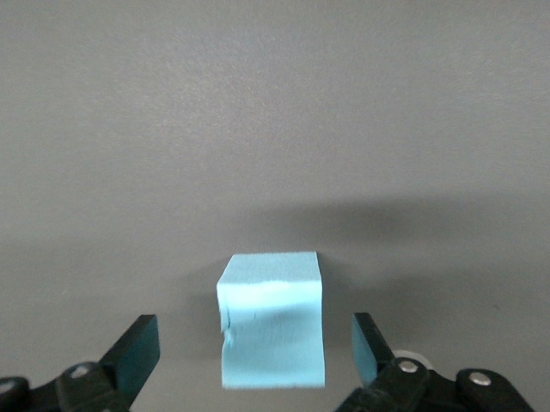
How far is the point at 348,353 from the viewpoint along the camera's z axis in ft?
0.781

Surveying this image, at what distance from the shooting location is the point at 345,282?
231mm

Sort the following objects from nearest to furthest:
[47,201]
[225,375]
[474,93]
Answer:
[225,375], [474,93], [47,201]

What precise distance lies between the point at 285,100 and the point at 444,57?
0.338 ft

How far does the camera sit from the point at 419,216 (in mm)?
222

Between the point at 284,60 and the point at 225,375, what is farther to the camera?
the point at 284,60

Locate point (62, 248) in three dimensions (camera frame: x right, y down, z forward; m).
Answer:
(-0.154, 0.028, 0.236)

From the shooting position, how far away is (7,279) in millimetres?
241

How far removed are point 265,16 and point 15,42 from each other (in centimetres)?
16.4

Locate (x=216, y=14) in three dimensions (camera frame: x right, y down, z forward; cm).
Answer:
(-3.9, -12.4, 20.9)

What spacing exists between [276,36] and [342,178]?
3.94 inches

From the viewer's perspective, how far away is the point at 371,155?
0.714 ft

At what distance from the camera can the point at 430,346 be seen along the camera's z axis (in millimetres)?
235

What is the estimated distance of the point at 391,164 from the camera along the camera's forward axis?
218 millimetres

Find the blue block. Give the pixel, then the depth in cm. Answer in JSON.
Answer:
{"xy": [272, 319], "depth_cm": 16.8}

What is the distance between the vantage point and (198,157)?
22.3cm

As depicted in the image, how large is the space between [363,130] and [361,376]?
0.146 meters

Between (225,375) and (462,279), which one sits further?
(462,279)
